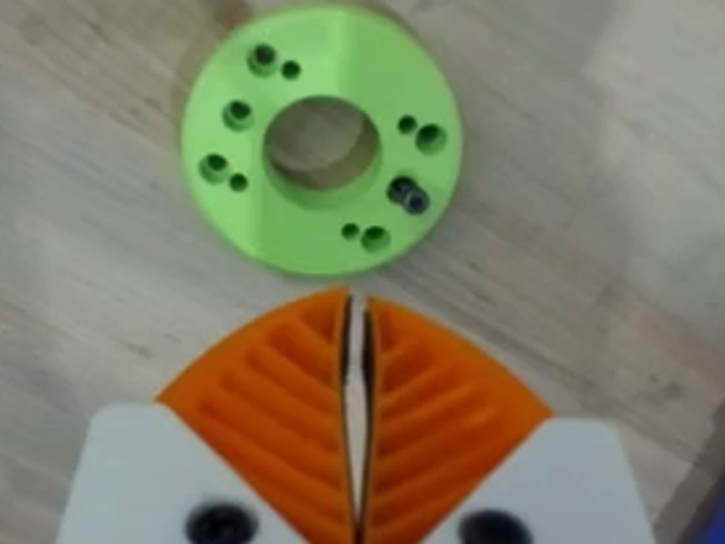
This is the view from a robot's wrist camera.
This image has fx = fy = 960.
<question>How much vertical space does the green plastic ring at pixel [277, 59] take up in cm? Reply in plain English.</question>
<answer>I'd say 2.4 cm.</answer>
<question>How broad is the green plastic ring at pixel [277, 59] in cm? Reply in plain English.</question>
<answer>8.9 cm</answer>
